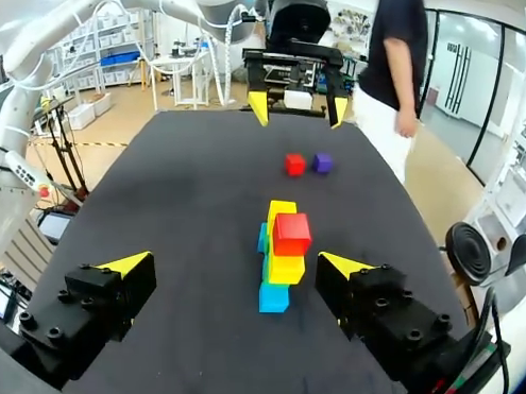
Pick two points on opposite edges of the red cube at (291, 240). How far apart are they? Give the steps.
Actual size: about 4.0 cm
Edge pixels: (291, 213), (291, 256)
Size in the image = 256 - 213 = 43 px
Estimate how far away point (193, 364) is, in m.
0.17
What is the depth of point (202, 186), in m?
0.41
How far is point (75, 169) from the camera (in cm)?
122.3
